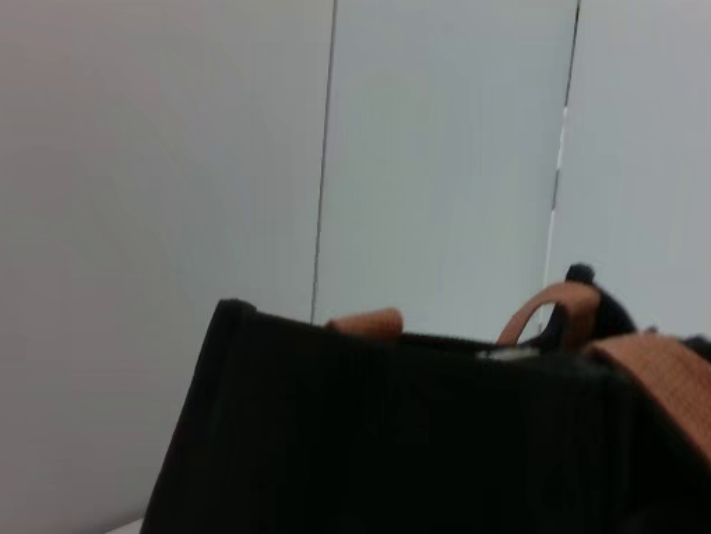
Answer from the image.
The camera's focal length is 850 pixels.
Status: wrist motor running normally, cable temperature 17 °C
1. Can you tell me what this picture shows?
It shows a large black object with orange-brown strap-like pieces close to the camera, in front of a pale panelled surface.
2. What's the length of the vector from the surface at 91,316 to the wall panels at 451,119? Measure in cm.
~40.6 centimetres
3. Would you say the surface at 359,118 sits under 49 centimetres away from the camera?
nope
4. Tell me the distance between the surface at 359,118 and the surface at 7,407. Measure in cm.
~33.1 centimetres
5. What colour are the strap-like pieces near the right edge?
They are orange-brown.
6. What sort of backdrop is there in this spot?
The backdrop is a plain, pale surface divided into tall panels by thin vertical seams.
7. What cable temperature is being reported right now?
The reported cable temperature is 17 °C.
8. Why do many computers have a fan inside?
The fan moves air through the computer to keep its parts from overheating.
